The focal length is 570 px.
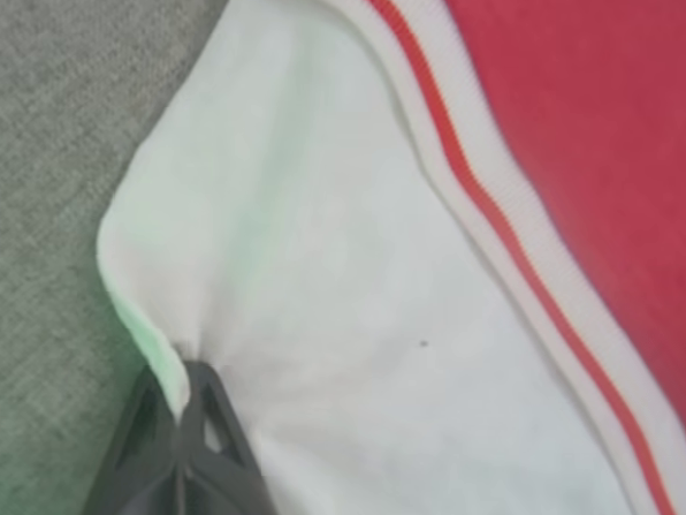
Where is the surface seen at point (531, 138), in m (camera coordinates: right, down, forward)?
(0.040, -0.026, 0.142)

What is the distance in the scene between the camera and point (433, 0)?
0.418ft

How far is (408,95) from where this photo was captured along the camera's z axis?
0.124 m

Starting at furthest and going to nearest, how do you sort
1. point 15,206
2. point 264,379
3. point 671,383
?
point 671,383
point 264,379
point 15,206

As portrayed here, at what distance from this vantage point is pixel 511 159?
0.453 ft

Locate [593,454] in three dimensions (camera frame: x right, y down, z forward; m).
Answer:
(0.050, 0.041, 0.132)

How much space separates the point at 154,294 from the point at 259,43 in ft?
0.178

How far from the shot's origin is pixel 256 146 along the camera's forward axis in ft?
0.351

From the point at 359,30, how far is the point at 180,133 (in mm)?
45

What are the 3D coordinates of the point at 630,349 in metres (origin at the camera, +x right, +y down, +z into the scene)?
(0.060, 0.020, 0.141)

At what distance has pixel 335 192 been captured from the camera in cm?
11.4

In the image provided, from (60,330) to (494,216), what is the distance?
9.3 cm

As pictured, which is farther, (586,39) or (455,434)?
(586,39)

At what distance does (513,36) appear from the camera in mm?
141

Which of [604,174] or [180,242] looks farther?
[604,174]

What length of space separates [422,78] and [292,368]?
0.215 ft

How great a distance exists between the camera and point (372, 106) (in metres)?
0.122

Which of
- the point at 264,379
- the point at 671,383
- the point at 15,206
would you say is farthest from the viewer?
the point at 671,383

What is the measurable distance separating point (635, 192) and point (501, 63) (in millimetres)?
47

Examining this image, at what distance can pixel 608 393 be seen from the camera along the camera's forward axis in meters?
0.136

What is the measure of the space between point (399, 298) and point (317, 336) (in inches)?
0.78

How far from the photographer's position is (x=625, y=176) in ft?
0.510

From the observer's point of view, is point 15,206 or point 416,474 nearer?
point 15,206
